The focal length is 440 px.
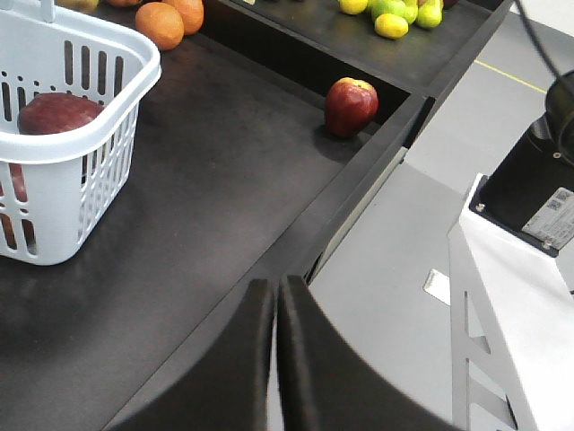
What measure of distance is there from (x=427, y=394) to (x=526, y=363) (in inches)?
39.50

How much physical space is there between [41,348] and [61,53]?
0.901 feet

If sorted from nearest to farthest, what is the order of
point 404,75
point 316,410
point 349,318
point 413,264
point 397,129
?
point 316,410 → point 397,129 → point 404,75 → point 349,318 → point 413,264

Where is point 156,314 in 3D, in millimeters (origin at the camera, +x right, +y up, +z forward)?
(-109, -102, 383)

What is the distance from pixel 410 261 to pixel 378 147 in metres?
1.091

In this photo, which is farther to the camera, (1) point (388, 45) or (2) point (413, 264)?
(2) point (413, 264)

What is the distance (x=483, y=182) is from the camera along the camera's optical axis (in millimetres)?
496

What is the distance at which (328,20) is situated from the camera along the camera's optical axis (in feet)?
3.550

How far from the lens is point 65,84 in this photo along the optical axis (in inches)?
17.77

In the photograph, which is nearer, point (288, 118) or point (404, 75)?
point (288, 118)

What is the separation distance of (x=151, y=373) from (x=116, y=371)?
26 mm

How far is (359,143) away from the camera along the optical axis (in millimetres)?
678

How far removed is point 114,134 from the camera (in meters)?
0.367

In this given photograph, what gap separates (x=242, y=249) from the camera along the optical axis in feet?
1.525

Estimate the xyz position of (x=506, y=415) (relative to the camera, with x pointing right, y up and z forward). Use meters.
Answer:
(0.189, -0.185, 0.378)

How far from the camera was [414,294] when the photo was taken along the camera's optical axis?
57.44 inches

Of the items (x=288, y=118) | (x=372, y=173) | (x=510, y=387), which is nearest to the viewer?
(x=510, y=387)

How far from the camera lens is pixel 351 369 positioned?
7.5 centimetres

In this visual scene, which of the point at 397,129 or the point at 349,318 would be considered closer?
the point at 397,129

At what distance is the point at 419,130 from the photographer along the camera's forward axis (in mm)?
721

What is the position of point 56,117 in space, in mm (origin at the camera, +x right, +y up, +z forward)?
(-208, 73, 406)

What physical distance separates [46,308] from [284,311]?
13.22 inches

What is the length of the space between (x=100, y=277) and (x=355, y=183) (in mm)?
267
